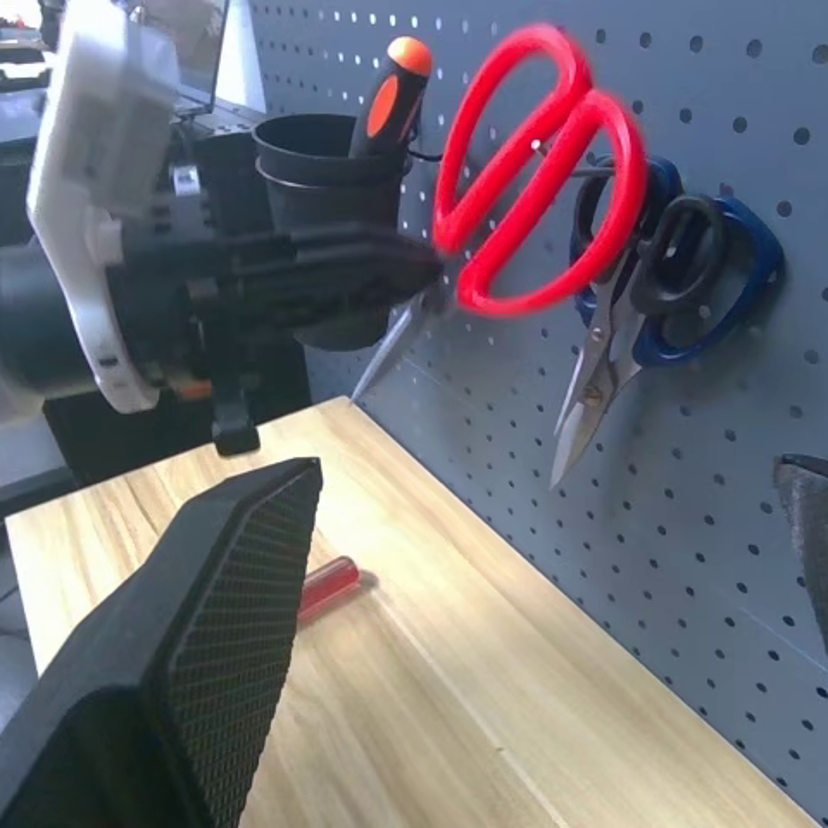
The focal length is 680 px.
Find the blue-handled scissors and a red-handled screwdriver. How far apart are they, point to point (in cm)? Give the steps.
Blue-handled scissors: at (661, 283), depth ≈ 26.2 cm
Red-handled screwdriver: at (392, 104), depth ≈ 34.8 cm
Offset across the image ≈ 15.8 cm
Depth offset = 34.8 − 26.2 = 8.6 cm
Distance = √(offset across the image² + depth offset²) = √(15.8² + 8.6²) = 18.0 cm
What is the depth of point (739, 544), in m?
0.311
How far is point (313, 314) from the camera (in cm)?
25.4
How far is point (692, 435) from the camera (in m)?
0.310
